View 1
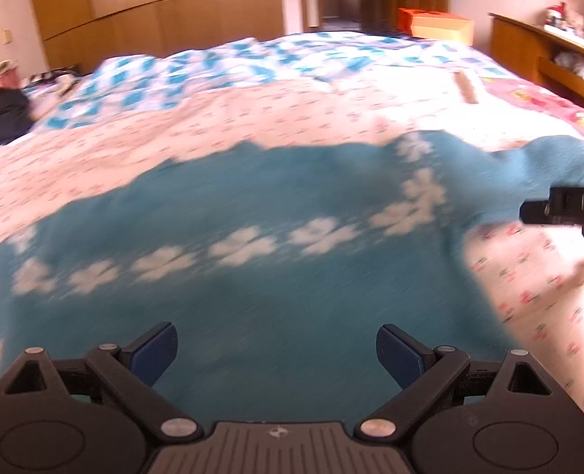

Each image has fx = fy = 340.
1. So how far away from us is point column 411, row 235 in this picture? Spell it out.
twenty-nine centimetres
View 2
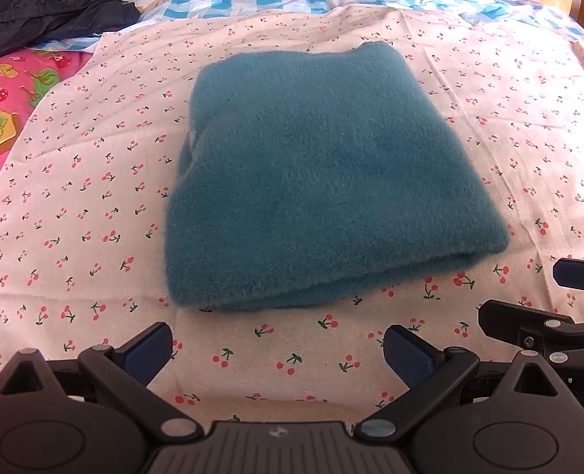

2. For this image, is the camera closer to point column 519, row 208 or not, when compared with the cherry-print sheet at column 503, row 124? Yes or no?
yes
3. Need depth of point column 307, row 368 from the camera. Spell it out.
eighteen centimetres
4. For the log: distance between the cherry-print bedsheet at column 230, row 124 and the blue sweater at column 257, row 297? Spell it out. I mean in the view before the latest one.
thirty-two centimetres
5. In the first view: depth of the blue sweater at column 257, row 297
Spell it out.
twenty-five centimetres
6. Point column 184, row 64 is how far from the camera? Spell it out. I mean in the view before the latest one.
eighty-eight centimetres
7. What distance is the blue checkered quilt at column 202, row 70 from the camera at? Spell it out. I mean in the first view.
seventy-six centimetres
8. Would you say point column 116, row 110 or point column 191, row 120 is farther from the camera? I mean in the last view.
point column 116, row 110
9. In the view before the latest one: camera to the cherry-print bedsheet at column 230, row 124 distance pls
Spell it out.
forty-nine centimetres
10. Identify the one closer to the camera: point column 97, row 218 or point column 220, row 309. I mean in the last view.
point column 220, row 309
